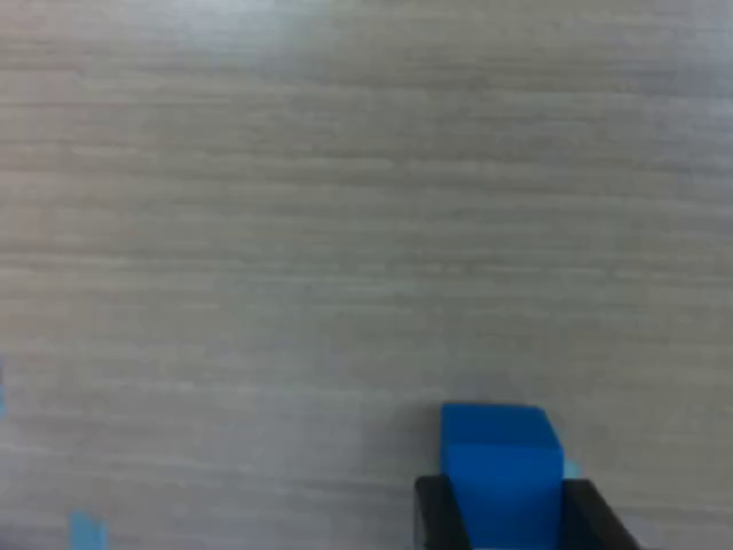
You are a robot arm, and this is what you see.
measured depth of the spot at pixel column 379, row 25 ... 0.166 m.
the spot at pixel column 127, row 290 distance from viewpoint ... 0.182 m.
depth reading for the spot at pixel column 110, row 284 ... 0.182 m.
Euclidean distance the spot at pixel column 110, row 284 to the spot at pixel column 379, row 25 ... 0.094 m.
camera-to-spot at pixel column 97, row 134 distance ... 0.174 m.
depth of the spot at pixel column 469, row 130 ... 0.169 m.
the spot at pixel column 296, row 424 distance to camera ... 0.187 m.
